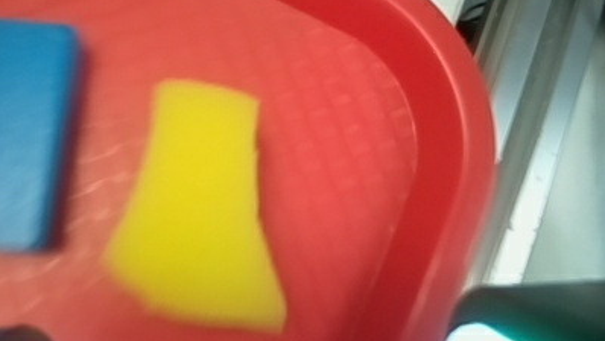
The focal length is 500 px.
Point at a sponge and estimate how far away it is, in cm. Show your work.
Position in the image: (196, 204)
Edge pixels: (192, 322), (214, 84)
Apparent size = sqrt((214 - 192)^2 + (322 - 84)^2) = 239 px
Actual size: about 5.8 cm
Depth = focal length * actual size / apparent size = 500 * 5.8 / 239 = 12.1 cm
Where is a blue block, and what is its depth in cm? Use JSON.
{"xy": [5, 136], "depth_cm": 12.8}
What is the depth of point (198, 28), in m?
0.152
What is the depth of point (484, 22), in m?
0.167
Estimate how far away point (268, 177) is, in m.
0.148
